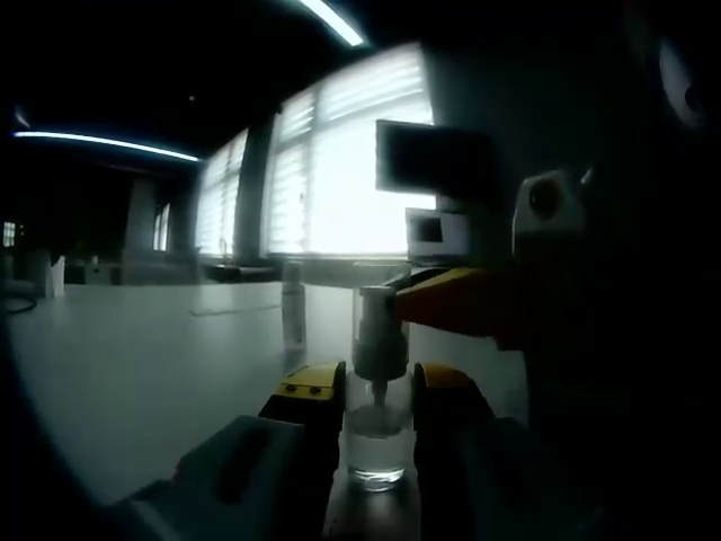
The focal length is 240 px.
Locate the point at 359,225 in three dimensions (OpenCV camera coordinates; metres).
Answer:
(-0.046, -0.248, 1.672)

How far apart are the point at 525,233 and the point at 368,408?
0.156 meters

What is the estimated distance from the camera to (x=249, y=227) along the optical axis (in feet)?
7.894

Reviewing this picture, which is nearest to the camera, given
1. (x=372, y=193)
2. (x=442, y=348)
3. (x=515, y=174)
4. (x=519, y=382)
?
(x=519, y=382)

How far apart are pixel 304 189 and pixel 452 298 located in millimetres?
2095

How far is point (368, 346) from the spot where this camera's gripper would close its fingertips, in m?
0.034

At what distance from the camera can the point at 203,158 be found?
3235 millimetres

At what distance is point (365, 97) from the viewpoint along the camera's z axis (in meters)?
1.692

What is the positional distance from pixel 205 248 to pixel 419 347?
3799 millimetres

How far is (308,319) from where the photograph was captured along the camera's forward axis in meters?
0.493

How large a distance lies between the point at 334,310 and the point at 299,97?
104.28 inches

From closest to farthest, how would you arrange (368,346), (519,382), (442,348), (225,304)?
1. (368,346)
2. (519,382)
3. (442,348)
4. (225,304)

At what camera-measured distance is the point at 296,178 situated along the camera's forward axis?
2.064 metres

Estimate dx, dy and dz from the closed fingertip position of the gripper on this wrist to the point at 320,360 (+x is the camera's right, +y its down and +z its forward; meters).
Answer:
(-0.055, 0.072, 0.152)

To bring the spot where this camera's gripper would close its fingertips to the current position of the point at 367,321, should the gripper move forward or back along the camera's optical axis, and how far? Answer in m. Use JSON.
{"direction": "back", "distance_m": 0.029}

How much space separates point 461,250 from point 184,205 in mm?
5220

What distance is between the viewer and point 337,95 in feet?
6.116

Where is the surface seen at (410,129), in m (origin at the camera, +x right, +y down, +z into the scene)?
(0.214, -0.640, 1.022)

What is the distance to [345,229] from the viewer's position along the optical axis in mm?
1736

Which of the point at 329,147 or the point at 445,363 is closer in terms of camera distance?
the point at 445,363

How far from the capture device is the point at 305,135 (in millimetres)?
2049

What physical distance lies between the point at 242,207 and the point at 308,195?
1.108 m

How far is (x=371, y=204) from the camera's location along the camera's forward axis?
162.9 cm

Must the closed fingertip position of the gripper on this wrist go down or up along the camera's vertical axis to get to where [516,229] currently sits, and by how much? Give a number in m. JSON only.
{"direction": "up", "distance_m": 0.075}

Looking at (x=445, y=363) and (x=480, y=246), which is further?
(x=480, y=246)

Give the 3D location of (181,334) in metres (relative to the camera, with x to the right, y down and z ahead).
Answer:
(-0.303, 0.120, 0.293)
